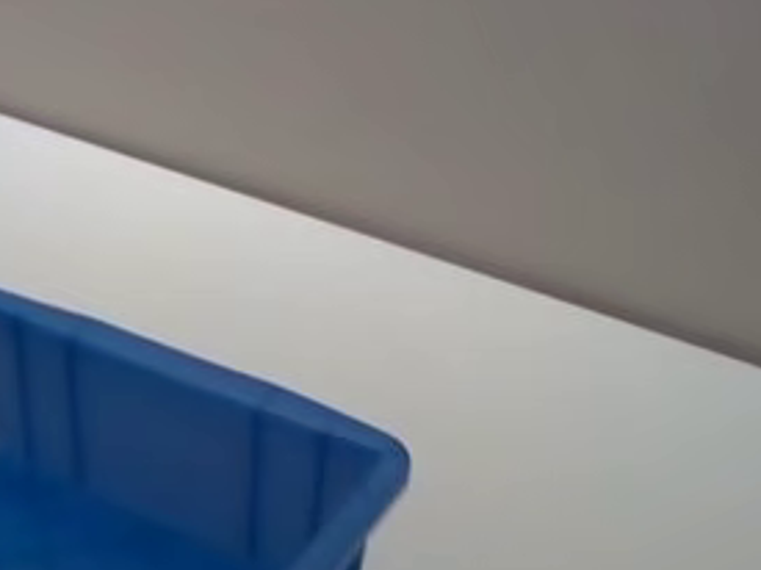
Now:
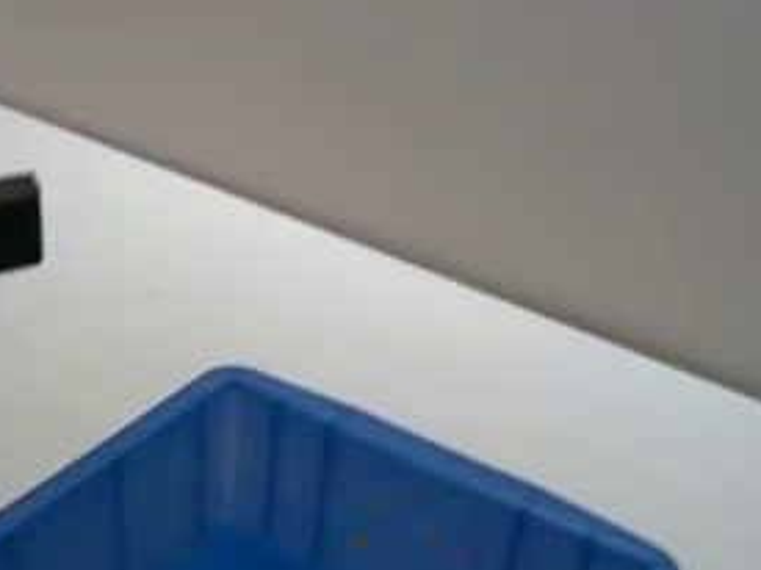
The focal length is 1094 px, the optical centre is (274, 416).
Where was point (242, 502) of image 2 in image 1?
[0, 427]
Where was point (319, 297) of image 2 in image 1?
[109, 222]
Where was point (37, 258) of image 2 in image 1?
out of view
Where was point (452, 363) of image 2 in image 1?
[241, 279]
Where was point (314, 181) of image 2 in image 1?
[105, 105]
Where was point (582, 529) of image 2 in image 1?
[317, 424]
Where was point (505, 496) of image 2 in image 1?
[243, 397]
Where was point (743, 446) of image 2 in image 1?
[526, 341]
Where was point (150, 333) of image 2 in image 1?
out of view
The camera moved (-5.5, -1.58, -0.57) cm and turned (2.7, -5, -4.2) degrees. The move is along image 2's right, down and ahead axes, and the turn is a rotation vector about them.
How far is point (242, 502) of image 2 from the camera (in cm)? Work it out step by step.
Same point in image 1: (0, 427)
Lens distortion: small
Without the rotation = (0, 427) rotated by (-2.7, 5, 4.2) degrees = (97, 462)
Parallax in x = 97 - 242 = -145 px
Pixels from centre = 97 - 274 = -177 px
Depth = (focal length * move right - pixels from centre * move ahead) / parallax = (1094 * (-5.5) - (-177) * (-0.57)) / (-145) = (-6017 - 100.89) / (-145) = -6117.89 / (-145) = 42.2 cm
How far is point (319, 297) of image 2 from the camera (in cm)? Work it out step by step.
Same point in image 1: (109, 222)
Lens distortion: small
Without the rotation = (109, 222) rotated by (-2.7, 5, 4.2) degrees = (219, 268)
Parallax in x = 219 - 319 = -100 px
Pixels from centre = 219 - 274 = -55 px
Depth = (focal length * move right - pixels from centre * move ahead) / parallax = (1094 * (-5.5) - (-55) * (-0.57)) / (-100) = (-6017 - 31.35) / (-100) = -6048.35 / (-100) = 60.5 cm
